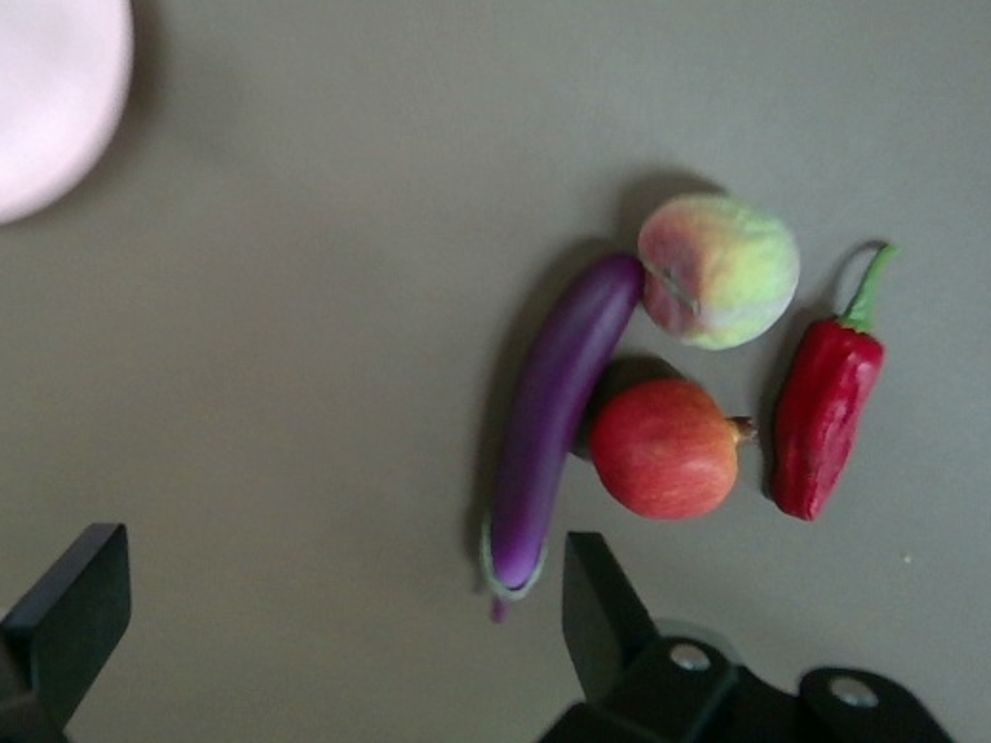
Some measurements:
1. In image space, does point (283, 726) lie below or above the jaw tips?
Below.
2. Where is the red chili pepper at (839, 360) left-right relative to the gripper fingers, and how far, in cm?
Right: 25 cm.
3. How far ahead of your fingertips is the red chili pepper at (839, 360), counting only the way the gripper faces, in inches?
~9 in.
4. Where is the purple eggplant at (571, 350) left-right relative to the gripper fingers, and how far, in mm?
Right: 103 mm.
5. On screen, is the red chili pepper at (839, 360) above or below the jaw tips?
Above.
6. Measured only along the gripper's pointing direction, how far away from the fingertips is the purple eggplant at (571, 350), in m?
~0.22 m.
